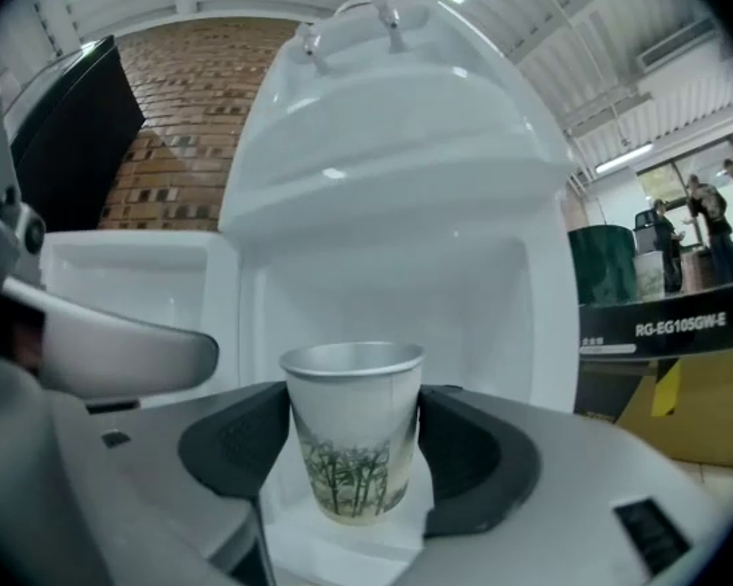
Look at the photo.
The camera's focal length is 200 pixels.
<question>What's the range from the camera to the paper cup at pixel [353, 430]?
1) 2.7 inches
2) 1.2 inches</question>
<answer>1) 2.7 inches</answer>
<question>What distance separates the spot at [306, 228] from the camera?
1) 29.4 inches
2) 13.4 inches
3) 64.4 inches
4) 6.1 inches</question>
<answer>4) 6.1 inches</answer>
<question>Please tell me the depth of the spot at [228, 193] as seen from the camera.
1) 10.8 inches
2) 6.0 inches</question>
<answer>2) 6.0 inches</answer>
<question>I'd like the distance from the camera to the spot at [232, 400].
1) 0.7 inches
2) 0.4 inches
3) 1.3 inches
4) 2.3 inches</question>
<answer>4) 2.3 inches</answer>
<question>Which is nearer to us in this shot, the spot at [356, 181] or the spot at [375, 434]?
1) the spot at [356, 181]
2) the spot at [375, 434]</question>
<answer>2) the spot at [375, 434]</answer>
